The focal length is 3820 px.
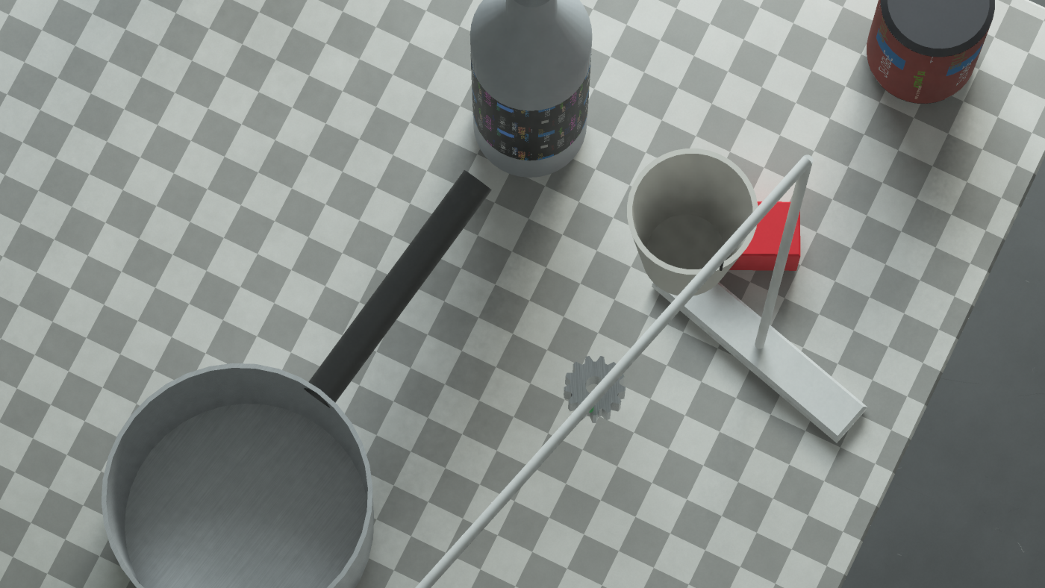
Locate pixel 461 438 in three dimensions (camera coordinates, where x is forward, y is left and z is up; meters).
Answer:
(2.501, 0.040, -0.094)

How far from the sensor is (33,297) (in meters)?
2.524

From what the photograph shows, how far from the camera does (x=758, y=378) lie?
2.511m

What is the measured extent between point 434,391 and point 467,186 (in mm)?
163

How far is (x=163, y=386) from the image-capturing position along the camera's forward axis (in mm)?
2412

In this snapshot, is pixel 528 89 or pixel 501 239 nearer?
pixel 528 89

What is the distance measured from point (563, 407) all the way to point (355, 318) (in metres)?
0.169

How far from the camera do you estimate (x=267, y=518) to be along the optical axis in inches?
97.76

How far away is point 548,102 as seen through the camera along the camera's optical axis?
2389 millimetres

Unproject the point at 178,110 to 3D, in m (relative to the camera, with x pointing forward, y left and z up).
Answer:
(2.556, 0.230, 0.123)

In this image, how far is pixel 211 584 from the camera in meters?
2.472

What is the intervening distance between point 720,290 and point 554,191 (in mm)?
131

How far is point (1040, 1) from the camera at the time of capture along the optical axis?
10.814 ft

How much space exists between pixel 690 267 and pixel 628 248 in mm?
332

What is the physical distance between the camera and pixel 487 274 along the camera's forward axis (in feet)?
8.296
